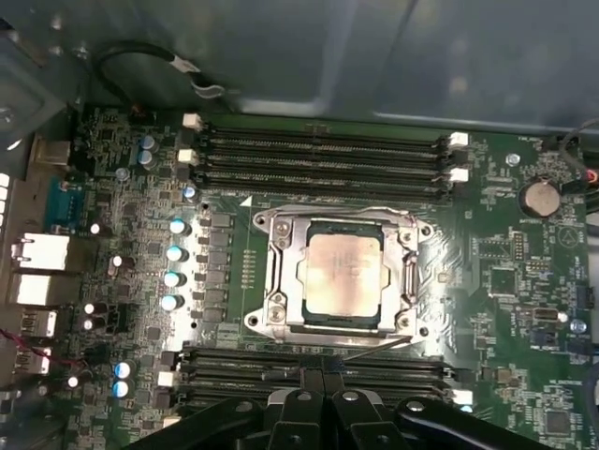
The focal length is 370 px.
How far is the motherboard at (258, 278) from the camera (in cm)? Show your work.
Real span ≈ 29.0 cm
Endpoints: (81, 278), (587, 278)
Apparent span = 587 − 81 = 506 px
Depth = focal length × real span / apparent span = 370 × 29.0 / 506 = 21.2 cm
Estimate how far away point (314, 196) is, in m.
0.216
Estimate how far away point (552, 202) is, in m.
0.213
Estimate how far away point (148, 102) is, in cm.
21.8
